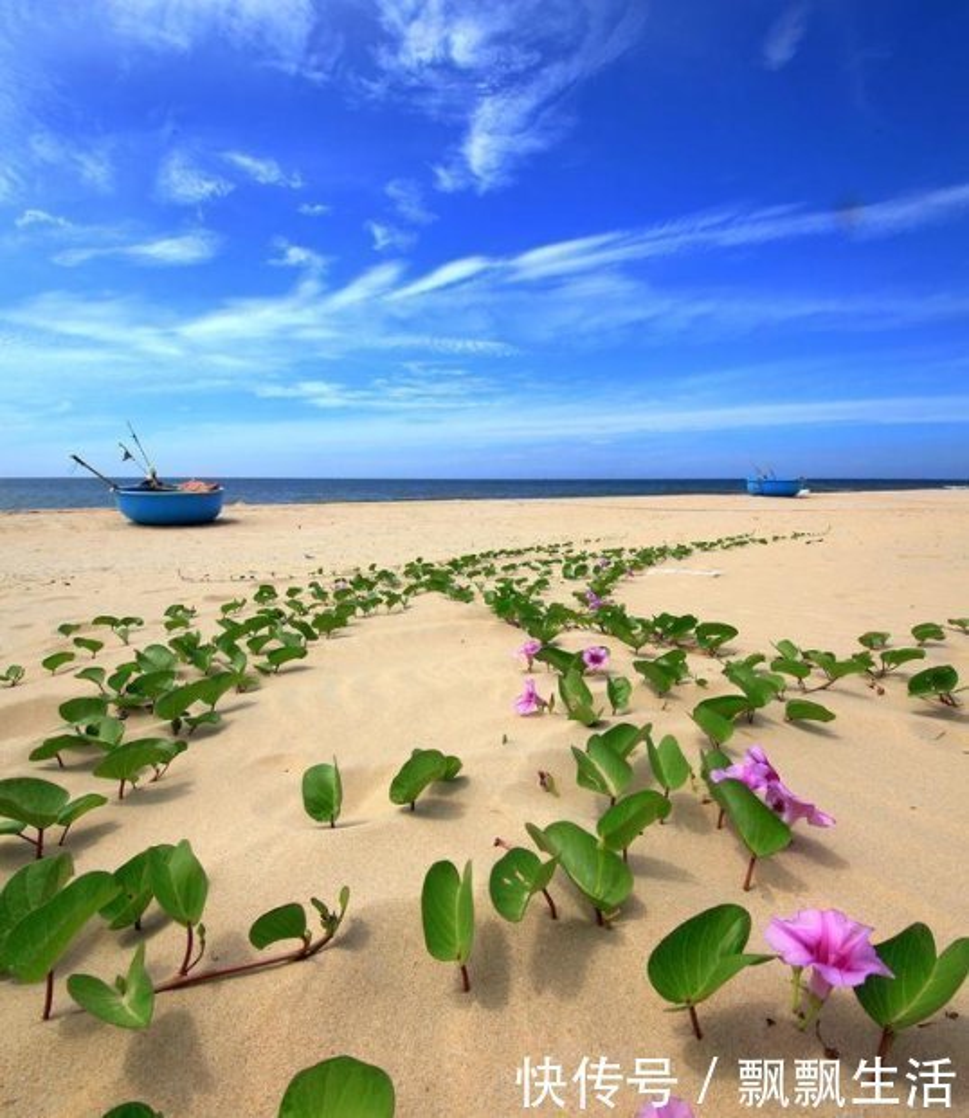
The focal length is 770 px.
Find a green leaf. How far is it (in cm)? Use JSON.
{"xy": [703, 955], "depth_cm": 34.6}
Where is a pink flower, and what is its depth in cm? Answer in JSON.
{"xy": [825, 949], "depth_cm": 33.3}
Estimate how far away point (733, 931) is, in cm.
34.9
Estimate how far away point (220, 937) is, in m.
0.42
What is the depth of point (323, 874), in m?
0.47
